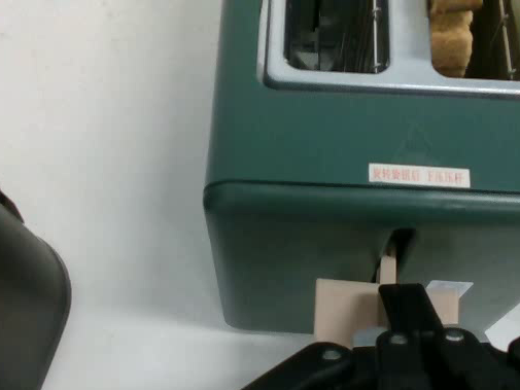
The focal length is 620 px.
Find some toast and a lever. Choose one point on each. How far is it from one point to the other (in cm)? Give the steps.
Toast: at (449, 40), depth ≈ 20.5 cm
Lever: at (337, 309), depth ≈ 21.2 cm
Offset in the image plane ≈ 9.6 cm
Depth offset = 21.2 - 20.5 = 0.7 cm
Straight-line distance = √(offset in the image plane² + depth offset²) = √(9.6² + 0.7²) = 9.6 cm
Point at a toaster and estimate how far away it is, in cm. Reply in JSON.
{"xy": [404, 123], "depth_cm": 19.4}
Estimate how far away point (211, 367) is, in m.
0.32
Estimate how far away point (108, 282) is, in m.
0.33
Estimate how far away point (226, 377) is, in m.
0.32
